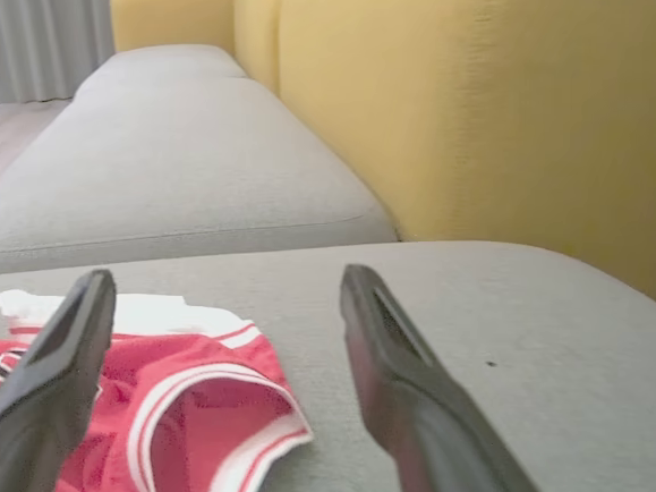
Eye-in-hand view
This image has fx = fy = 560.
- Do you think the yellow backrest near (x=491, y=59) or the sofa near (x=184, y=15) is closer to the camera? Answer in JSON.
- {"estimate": "yellow backrest"}
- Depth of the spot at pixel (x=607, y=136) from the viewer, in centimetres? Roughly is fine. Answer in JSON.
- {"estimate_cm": 64}
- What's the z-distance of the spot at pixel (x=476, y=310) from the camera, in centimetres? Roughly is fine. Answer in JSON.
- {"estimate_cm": 41}
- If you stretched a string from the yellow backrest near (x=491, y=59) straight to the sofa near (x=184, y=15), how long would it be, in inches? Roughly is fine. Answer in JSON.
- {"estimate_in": 92}
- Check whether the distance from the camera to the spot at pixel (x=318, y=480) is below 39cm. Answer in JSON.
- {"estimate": true}
